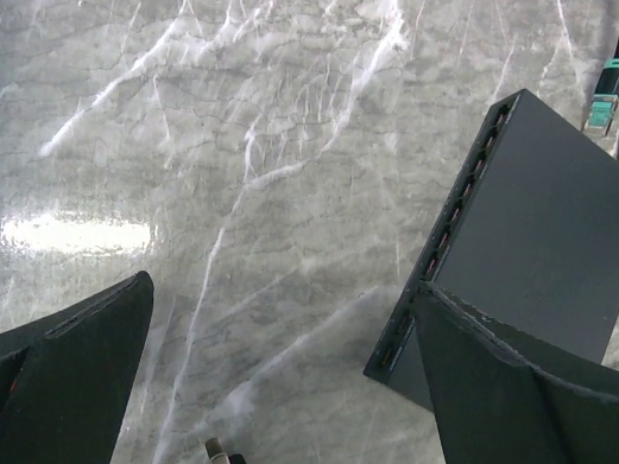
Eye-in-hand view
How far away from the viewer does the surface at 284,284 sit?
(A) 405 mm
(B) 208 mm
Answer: B
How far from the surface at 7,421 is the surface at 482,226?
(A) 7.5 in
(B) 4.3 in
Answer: A
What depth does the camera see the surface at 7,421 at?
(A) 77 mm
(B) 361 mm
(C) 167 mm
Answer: A
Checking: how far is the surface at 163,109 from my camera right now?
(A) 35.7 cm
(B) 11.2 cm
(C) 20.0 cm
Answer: C
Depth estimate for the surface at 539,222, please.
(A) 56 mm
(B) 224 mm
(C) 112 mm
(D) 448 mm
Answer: B
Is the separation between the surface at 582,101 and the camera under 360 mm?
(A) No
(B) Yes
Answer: B
